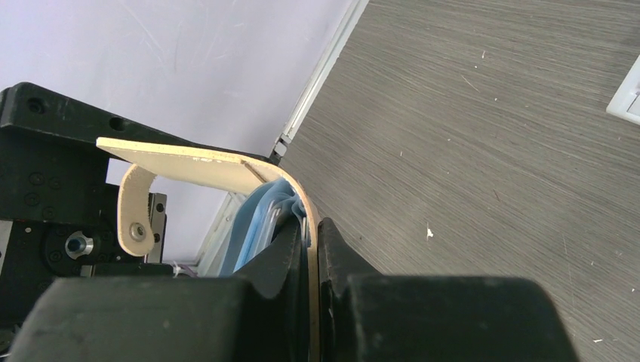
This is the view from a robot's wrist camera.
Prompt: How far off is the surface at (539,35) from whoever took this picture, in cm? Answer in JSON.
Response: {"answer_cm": 38.5}

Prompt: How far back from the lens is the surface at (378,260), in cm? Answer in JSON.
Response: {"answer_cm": 46.9}

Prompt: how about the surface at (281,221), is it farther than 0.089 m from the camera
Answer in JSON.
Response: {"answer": true}

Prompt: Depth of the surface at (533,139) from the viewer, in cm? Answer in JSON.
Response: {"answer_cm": 37.0}

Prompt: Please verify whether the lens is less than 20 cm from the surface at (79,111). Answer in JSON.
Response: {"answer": true}

